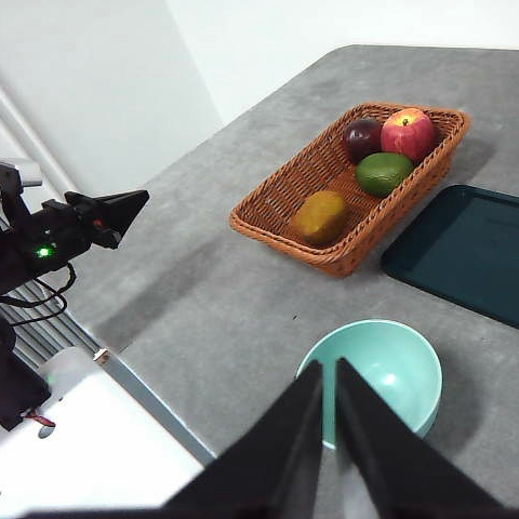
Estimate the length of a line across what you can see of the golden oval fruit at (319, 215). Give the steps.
Real size ≈ 5.6 cm
Edge pixels: (303, 203), (340, 231)
Apparent size = √((340 − 303)² + (231 − 203)²) = 46 px
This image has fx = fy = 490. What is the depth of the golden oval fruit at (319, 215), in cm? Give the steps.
Depth = focal length × real size / apparent size = 490 × 5.6 / 46 = 59.7 cm
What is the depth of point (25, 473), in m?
0.484
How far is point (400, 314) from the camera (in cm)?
49.6
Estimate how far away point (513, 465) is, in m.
0.364
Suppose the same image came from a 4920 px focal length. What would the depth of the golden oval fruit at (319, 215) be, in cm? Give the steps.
Depth = focal length × real size / apparent size = 4920 × 5.6 / 46 = 599.0 cm
